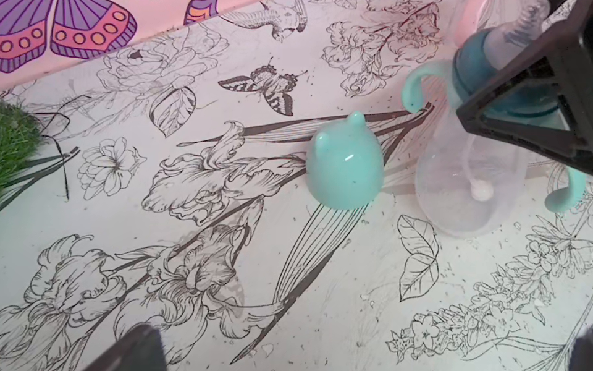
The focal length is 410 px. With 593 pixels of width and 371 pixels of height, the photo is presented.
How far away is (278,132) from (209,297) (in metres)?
0.153

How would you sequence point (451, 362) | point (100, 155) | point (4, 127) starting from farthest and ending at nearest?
point (100, 155) → point (4, 127) → point (451, 362)

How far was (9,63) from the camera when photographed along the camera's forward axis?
512mm

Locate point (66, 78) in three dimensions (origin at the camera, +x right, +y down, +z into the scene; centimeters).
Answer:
(-24.7, -11.4, 49.5)

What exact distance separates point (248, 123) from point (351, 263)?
0.174 m

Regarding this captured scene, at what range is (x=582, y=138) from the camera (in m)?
0.162

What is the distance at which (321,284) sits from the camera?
32.1cm

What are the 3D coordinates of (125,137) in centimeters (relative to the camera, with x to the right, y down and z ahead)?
(-16.0, -4.7, 43.3)

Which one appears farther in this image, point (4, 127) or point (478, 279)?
point (4, 127)

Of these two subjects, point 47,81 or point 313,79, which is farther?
point 47,81

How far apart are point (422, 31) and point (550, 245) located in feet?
0.934

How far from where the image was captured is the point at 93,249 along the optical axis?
0.366 m

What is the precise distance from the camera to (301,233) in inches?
13.63

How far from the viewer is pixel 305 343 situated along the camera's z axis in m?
0.301

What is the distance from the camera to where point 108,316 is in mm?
333

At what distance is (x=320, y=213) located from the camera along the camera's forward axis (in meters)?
0.355

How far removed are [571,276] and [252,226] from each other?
0.248m

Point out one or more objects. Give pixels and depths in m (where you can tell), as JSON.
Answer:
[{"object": "clear baby bottle", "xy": [461, 183]}, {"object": "teal eared cap", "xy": [343, 168], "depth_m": 0.327}]
